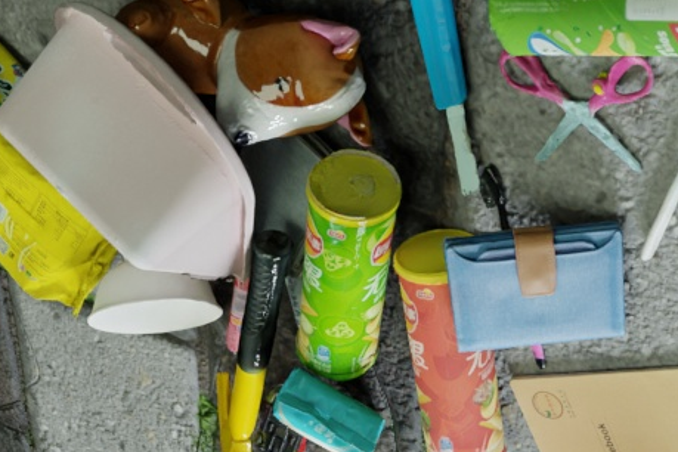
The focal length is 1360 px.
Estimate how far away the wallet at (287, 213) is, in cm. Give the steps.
Opposite edges: (268, 141), (296, 274)
Physical span ≈ 11.2 cm
Apparent span = √((296 − 268)² + (274 − 141)²) = 136 px
Distance = focal length × physical span ÷ apparent span = 1360 × 11.2 ÷ 136 = 112.0 cm
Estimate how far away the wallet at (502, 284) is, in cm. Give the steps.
Opposite edges: (450, 295), (624, 279)
Physical span ≈ 13.1 cm
Apparent span = √((624 − 450)² + (295 − 279)²) = 175 px
Distance = focal length × physical span ÷ apparent span = 1360 × 13.1 ÷ 175 = 101.8 cm
